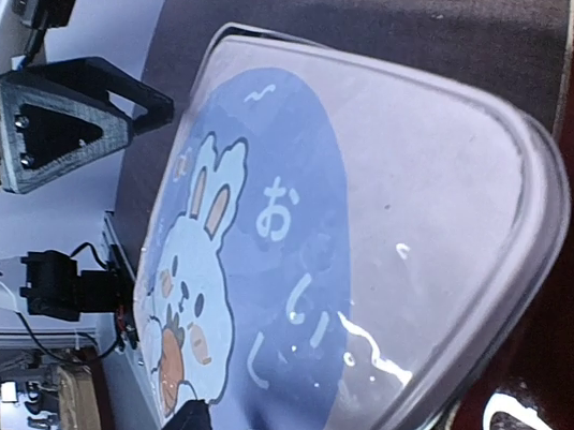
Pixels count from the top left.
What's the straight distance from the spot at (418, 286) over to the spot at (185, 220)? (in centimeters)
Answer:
11.7 cm
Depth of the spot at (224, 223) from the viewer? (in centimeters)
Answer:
12.8 cm
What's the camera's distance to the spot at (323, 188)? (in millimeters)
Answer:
92 mm
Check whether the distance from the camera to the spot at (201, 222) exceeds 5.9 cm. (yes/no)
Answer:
yes
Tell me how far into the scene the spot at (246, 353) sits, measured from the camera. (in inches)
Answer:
4.1 in
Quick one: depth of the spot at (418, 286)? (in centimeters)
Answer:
6.6 cm
